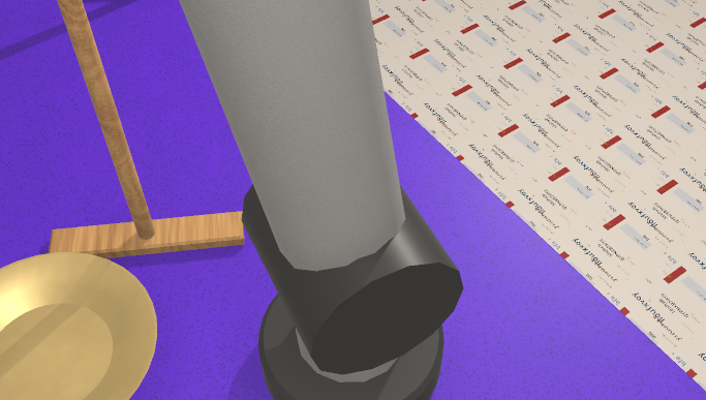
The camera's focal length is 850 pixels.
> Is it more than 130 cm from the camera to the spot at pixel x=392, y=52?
Yep.
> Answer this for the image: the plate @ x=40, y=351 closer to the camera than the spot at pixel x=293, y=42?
Nope.
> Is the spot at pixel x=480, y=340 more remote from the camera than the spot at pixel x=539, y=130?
Nope.
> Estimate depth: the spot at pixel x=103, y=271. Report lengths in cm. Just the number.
68.2
